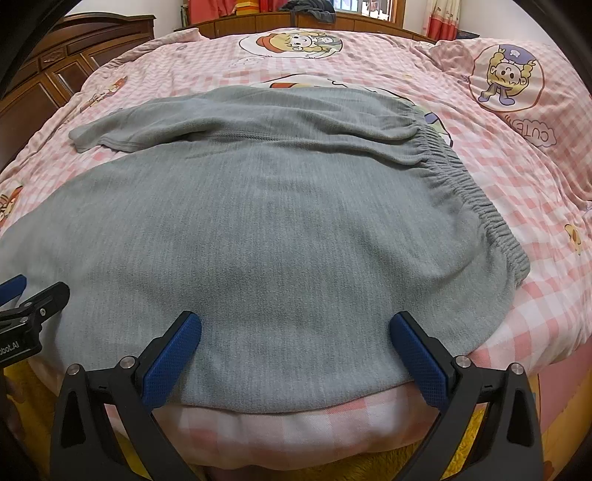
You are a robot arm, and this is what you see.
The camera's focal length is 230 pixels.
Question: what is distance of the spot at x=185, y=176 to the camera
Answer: About 0.144 m

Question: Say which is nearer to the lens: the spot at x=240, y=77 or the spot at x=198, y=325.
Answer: The spot at x=198, y=325

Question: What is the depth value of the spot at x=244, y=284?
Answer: About 0.101 m

